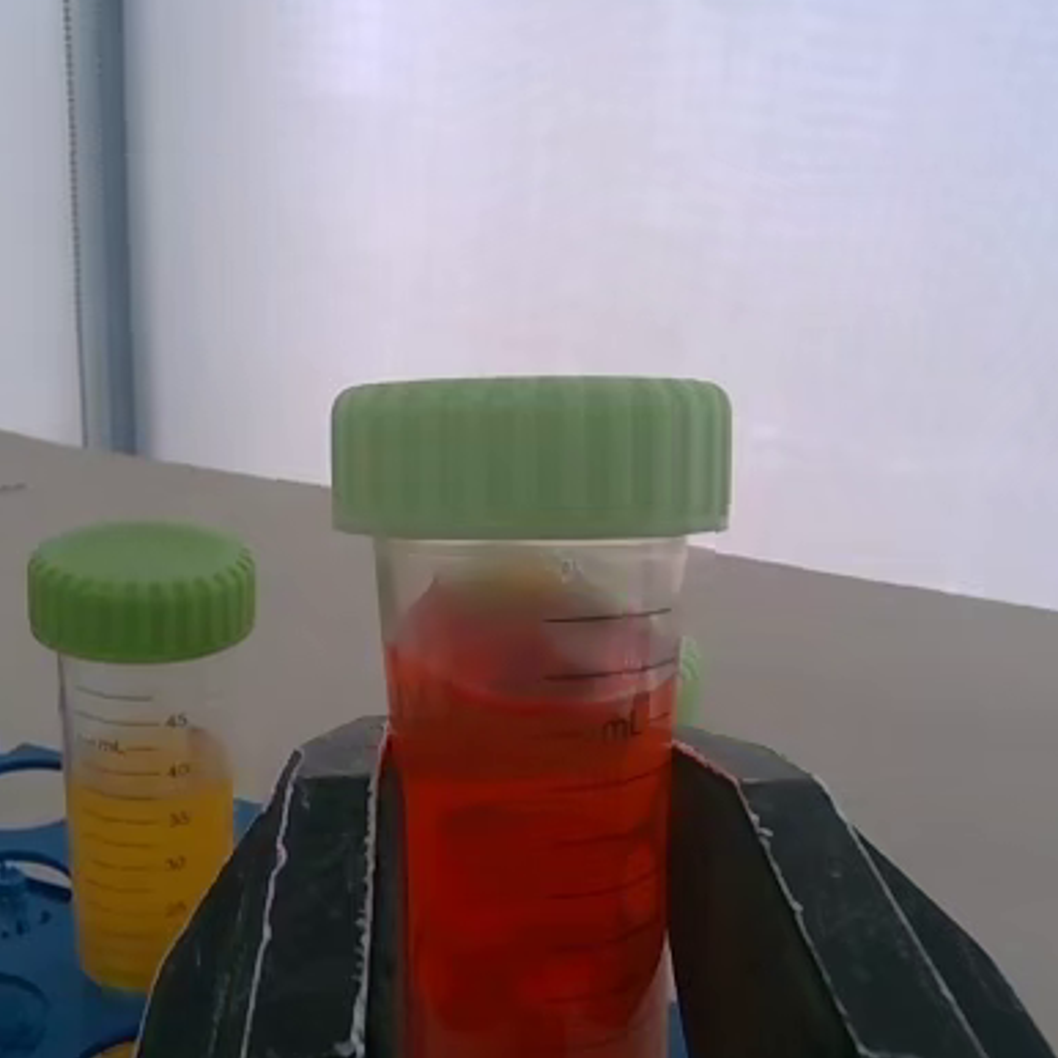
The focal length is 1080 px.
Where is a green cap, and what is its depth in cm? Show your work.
Location: (522, 456)
Opposite edges: (333, 459), (730, 459)
Size in the image = 730 - 333 = 397 px
True size ≈ 3.1 cm
Distance = focal length × true size / size in the image = 1080 × 3.1 / 397 = 8.4 cm
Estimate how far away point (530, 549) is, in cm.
7.9
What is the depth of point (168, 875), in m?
0.161
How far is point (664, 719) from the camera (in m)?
0.087
